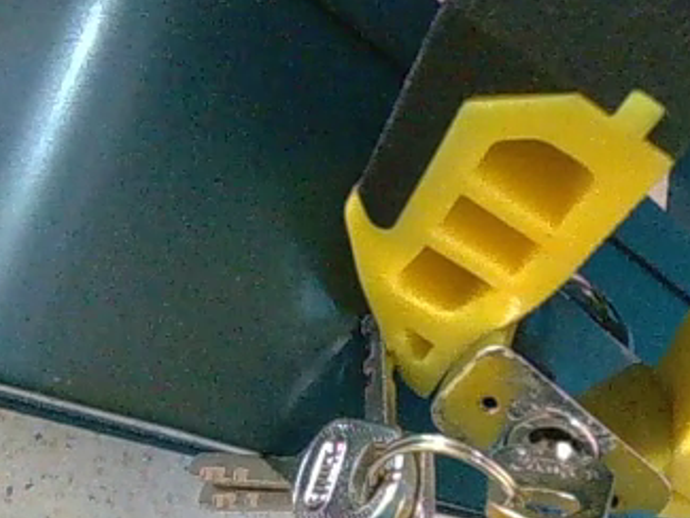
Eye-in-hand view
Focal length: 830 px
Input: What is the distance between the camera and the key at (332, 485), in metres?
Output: 0.104 m
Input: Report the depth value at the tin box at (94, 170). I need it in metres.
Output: 0.104 m
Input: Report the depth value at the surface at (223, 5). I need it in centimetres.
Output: 11.3 cm
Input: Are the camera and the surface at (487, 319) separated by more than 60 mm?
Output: yes
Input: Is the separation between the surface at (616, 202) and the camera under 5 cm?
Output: no
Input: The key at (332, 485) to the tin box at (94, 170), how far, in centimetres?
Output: 4.8 cm
